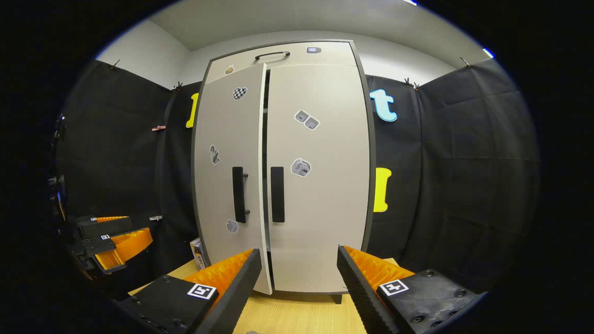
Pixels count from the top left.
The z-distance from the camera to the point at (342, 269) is 10.9 cm.
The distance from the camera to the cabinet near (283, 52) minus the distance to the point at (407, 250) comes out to -48.8 cm.
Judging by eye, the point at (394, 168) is 94.3 cm from the camera.
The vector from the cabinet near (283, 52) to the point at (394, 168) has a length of 95.3 cm.
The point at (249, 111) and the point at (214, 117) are 12.4 cm apart.
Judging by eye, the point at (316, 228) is 37.8 cm from the camera.
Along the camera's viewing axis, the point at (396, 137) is 93.8 cm out.
